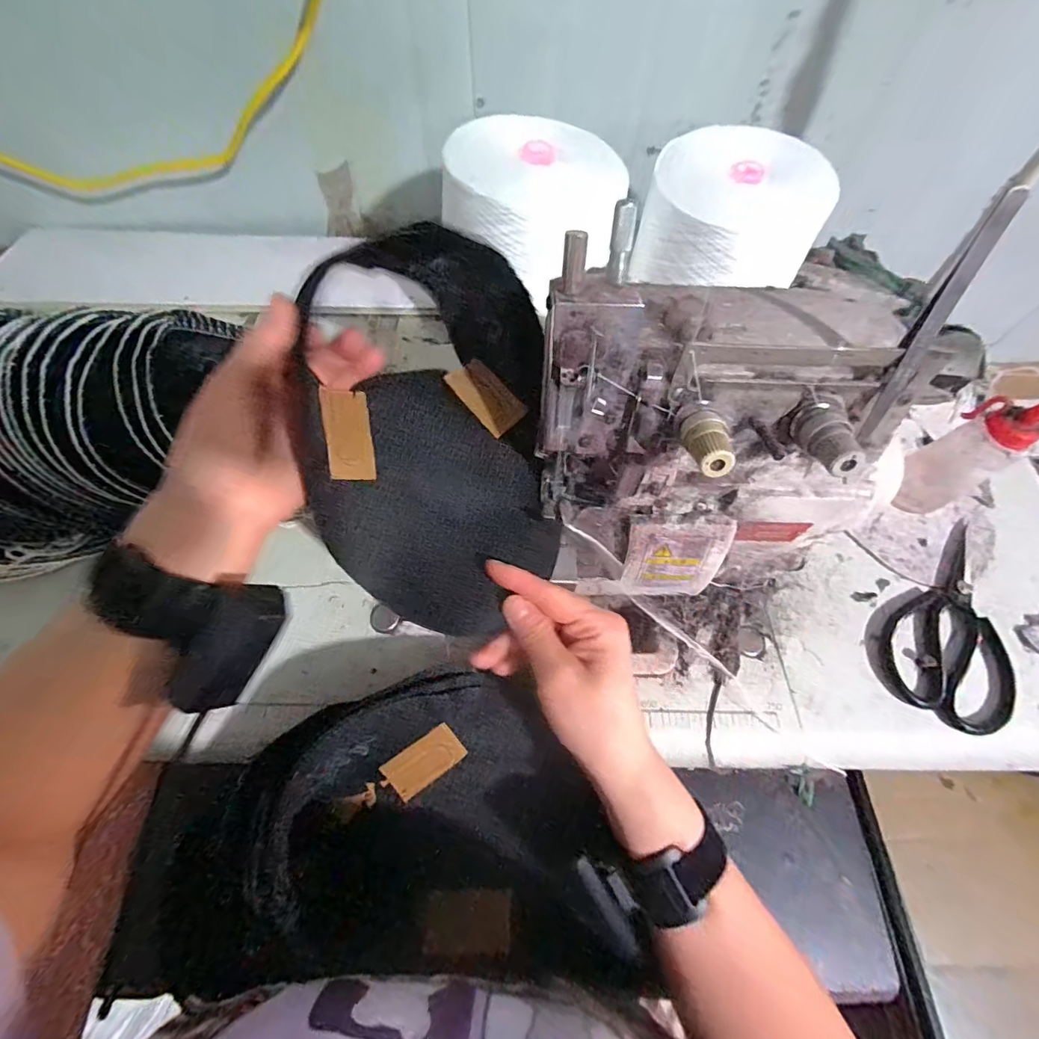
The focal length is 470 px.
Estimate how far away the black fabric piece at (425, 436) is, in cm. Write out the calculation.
Edge pixels: (420, 222), (454, 638)
Physical size: about 27.4 cm
Size in the image = sqrt((454 - 420)^2 + (638 - 222)^2) = 417 px
Distance = focal length * physical size / size in the image = 470 * 27.4 / 417 = 30.9 cm
